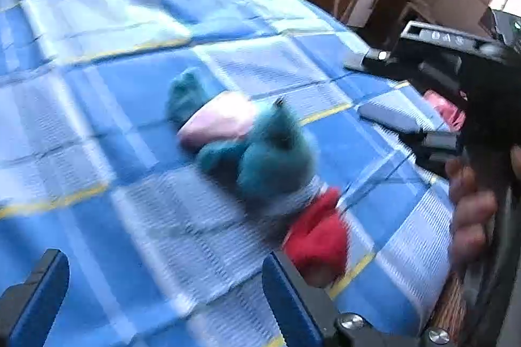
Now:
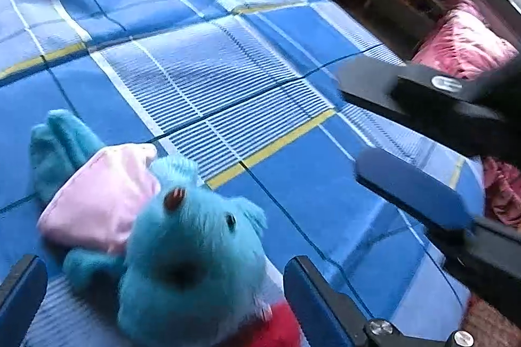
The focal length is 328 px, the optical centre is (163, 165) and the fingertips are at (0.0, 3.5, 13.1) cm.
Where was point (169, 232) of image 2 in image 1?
[279, 117]
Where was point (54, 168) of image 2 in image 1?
[190, 100]
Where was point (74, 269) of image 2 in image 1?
[208, 154]
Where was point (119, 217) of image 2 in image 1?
[241, 122]
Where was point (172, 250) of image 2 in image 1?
[280, 128]
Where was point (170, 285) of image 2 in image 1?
[278, 148]
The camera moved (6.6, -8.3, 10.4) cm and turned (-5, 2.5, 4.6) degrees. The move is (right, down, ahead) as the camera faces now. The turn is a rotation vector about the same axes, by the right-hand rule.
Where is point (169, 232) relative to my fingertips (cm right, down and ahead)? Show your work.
In image 1: (279, 117)
Lens distortion: small
With the camera's turn undone = (279, 117) rotated by (5, -2.5, -4.6) degrees = (260, 80)
Disparity in y = 80 - 232 = -152 px
Pixels from centre = 80 - 165 = -85 px
Depth = (focal length * move down - pixels from centre * move ahead) / disparity = (328 * (-8.3) - (-85) * 10.4) / (-152) = (-2722.4 - (-884)) / (-152) = -1838.4 / (-152) = 12.1 cm
Right of the camera = (x - centre x) * depth / focal length = (169 - 163) * 12.1 / 328 = 0.2 cm
Down from the camera = (y - centre y) * depth / focal length = (232 - 165) * 12.1 / 328 = 2.5 cm
Offset = (right, down, depth) - fingertips = (0.2, 2.5, 12.1) - (0.0, 3.5, 13.1) = (0.2, -1.0, -1.0) cm
Would the fingertips close on that exact spot? maybe
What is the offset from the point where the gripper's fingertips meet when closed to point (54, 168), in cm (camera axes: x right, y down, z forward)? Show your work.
In image 1: (190, 100)
Lens distortion: small
With the camera's turn undone = (190, 100) rotated by (5, -2.5, -4.6) degrees = (170, 68)
Disparity in x = 170 - 54 = 116 px
Pixels from centre = 170 - 163 = 7 px
Depth = (focal length * move right - pixels from centre * move ahead) / disparity = (328 * 6.6 - 7 * 10.4) / 116 = (2164.8 - 72.8) / 116 = 2092 / 116 = 18.0 cm
Right of the camera: about -6.3 cm
Down from the camera: about 0.2 cm
Offset = (right, down, depth) - fingertips = (-6.3, 0.2, 18.0) - (0.0, 3.5, 13.1) = (-6.3, -3.3, 4.9) cm
Would the fingertips close on that exact spot? no
